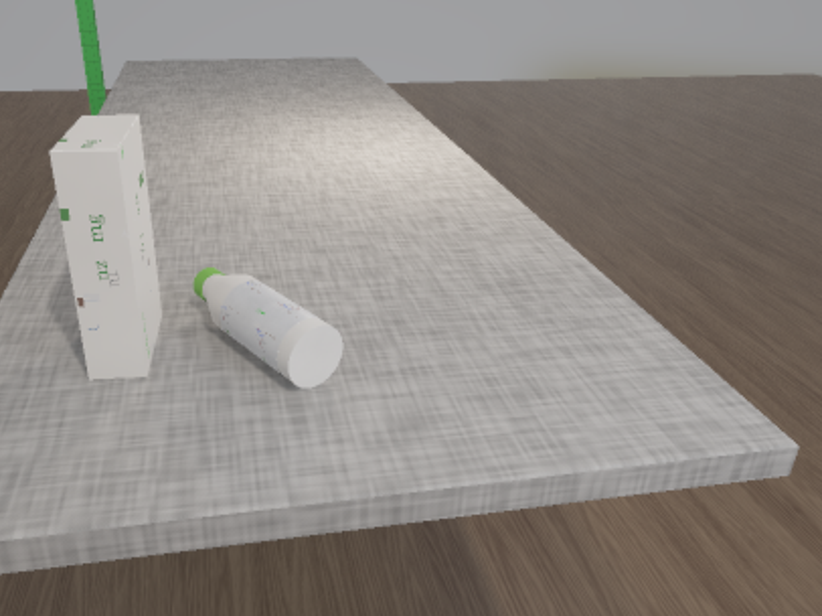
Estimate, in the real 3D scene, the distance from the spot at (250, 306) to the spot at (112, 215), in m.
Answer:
0.13 m
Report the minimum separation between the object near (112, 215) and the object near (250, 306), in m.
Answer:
0.03 m
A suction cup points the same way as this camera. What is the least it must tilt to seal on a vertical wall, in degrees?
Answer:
28°
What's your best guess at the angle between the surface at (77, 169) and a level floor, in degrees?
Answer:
90°
